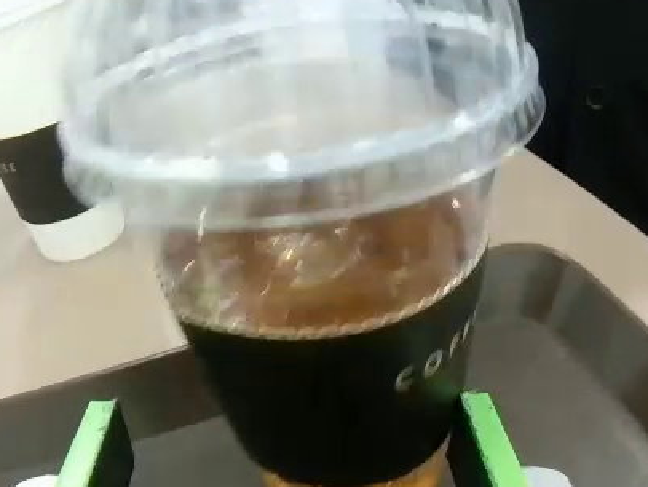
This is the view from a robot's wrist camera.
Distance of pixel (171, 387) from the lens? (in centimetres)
It's 21.9 centimetres away.
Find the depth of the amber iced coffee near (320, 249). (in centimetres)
About 9.2 centimetres from the camera.
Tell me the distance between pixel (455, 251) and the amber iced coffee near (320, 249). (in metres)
About 0.025 metres apart.
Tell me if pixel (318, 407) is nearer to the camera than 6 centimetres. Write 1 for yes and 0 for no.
0
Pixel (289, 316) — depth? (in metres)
Estimated at 0.098 metres.
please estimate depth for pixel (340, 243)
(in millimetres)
Its depth is about 91 millimetres.
